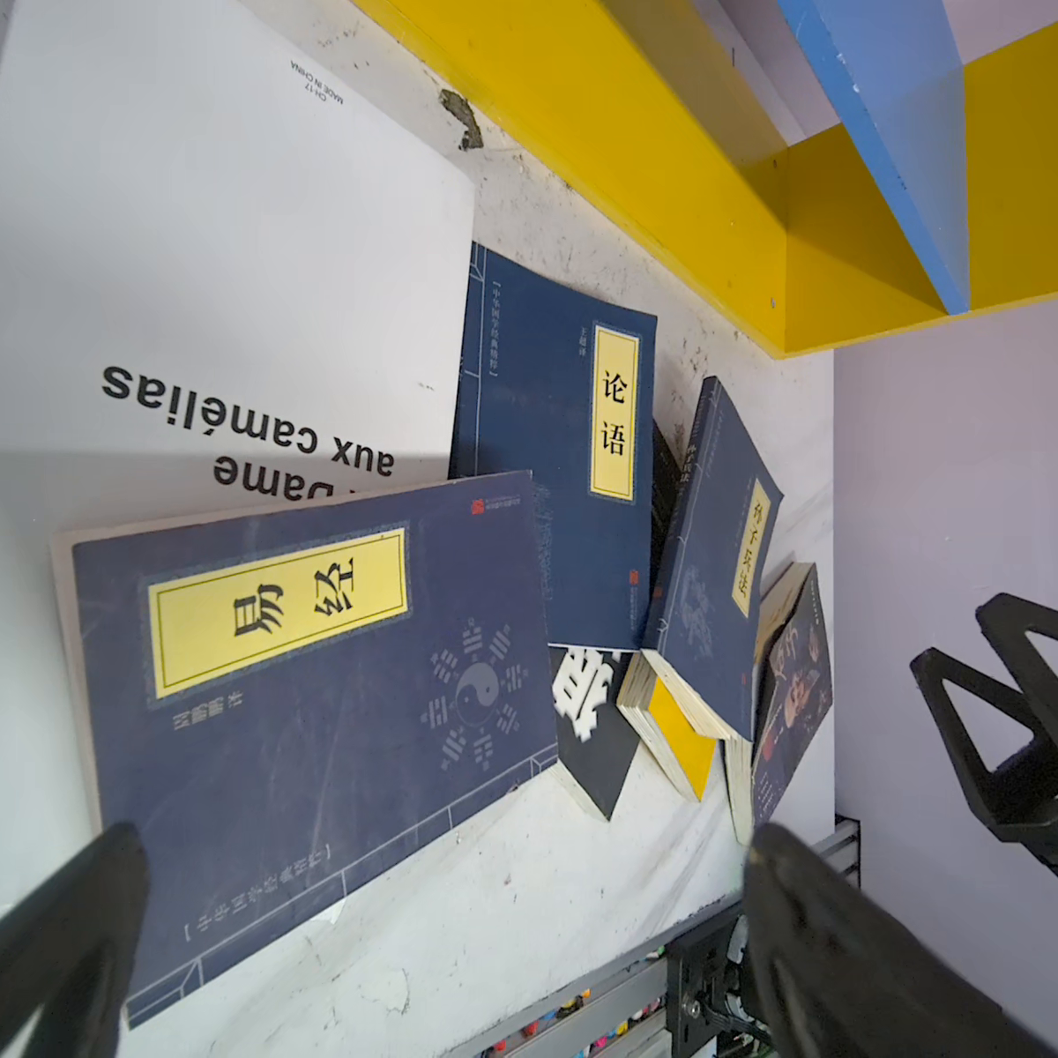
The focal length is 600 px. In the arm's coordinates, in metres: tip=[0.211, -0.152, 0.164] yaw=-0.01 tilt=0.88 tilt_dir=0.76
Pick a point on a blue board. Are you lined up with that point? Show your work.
Blue board: at (882, 53)
Where the gripper would land if lowered vertically: (210, 740)
Error right in the picture ≈ 0.301 m
Error up in the picture ≈ 0.304 m
Picture right, in the arm's axes = (cos(yaw), sin(yaw)) = (cos(-0.01), sin(-0.01)) = (1.000, -0.010)
Picture up, in the arm's axes = (-sin(yaw), cos(yaw)) = (0.010, 1.000)
Move = error right · picture right + error up · picture up = 0.301 · (1.000, -0.010) + 0.304 · (0.010, 1.000) = (0.304, 0.301) m
Goal = tip + move = (0.211, -0.152) + (0.304, 0.301) = (0.515, 0.149) m
Distance to move = √(0.304² + 0.301²) = 0.428 m
Lined up (within 0.02 m)? 0.428 ≥ 0.02, so no
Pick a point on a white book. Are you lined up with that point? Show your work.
White book: at (199, 332)
Where the gripper would land if lowered vertically: (210, 740)
Error right in the picture ≈ -0.001 m
Error up in the picture ≈ 0.118 m
Picture right, in the arm's axes = (cos(yaw), sin(yaw)) = (cos(-0.01), sin(-0.01)) = (1.000, -0.010)
Picture up, in the arm's axes = (-sin(yaw), cos(yaw)) = (0.010, 1.000)
Move = error right · picture right + error up · picture up = -0.001 · (1.000, -0.010) + 0.118 · (0.010, 1.000) = (0.000, 0.118) m
Goal = tip + move = (0.211, -0.152) + (0.000, 0.118) = (0.211, -0.034) m
Distance to move = √(0.000² + 0.118²) = 0.118 m
Lined up (within 0.02 m)? 0.118 ≥ 0.02, so no
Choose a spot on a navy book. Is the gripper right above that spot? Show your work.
Navy book: at (558, 354)
Where the gripper would land if lowered vertically: (210, 740)
Error right in the picture ≈ 0.189 m
Error up in the picture ≈ 0.159 m
Picture right, in the arm's axes = (cos(yaw), sin(yaw)) = (cos(-0.01), sin(-0.01)) = (1.000, -0.010)
Picture up, in the arm's axes = (-sin(yaw), cos(yaw)) = (0.010, 1.000)
Move = error right · picture right + error up · picture up = 0.189 · (1.000, -0.010) + 0.159 · (0.010, 1.000) = (0.191, 0.157) m
Goal = tip + move = (0.211, -0.152) + (0.191, 0.157) = (0.402, 0.005) m
Distance to move = √(0.191² + 0.157²) = 0.247 m
Lined up (within 0.02 m)? 0.247 ≥ 0.02, so no
